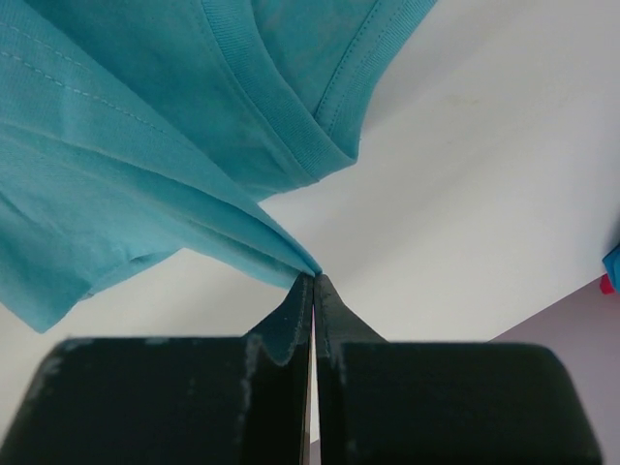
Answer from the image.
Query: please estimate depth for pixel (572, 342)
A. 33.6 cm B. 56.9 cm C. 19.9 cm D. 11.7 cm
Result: A.
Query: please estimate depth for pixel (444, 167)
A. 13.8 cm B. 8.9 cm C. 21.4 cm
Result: C.
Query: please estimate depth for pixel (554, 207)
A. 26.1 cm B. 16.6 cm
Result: A.
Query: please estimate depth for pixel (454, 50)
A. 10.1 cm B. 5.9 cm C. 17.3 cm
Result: C.
